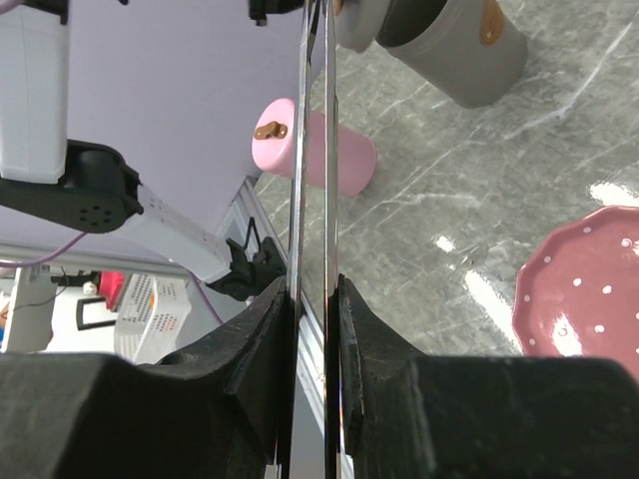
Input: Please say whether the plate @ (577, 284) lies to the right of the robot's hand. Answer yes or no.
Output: yes
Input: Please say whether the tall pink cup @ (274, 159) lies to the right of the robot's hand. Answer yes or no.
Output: no
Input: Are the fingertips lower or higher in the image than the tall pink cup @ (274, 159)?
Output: In the image, the fingertips appear lower than the tall pink cup @ (274, 159).
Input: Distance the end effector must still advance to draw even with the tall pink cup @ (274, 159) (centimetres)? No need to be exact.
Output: Close to 35 cm.
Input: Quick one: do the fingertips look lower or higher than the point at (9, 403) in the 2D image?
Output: The fingertips are higher in the 2D image.
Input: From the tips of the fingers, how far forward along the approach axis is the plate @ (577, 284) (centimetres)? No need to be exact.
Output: Looks like 12 cm.
